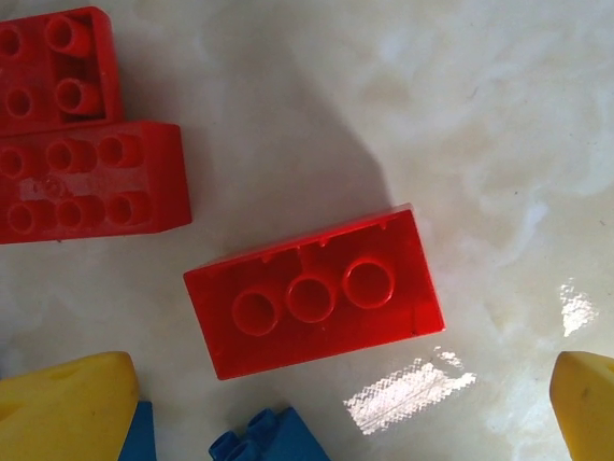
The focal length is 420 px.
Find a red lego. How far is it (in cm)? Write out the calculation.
Position in the image: (345, 289)
Edge pixels: (204, 331), (427, 267)
Size in the image = √((427 - 204)² + (331 - 267)²) = 232 px
Actual size ≈ 6.3 cm
Distance from the camera = focal length × actual size / size in the image = 420 × 6.3 / 232 = 11.4 cm
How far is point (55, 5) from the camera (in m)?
0.14
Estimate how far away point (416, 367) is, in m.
0.13
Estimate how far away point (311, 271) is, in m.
0.11
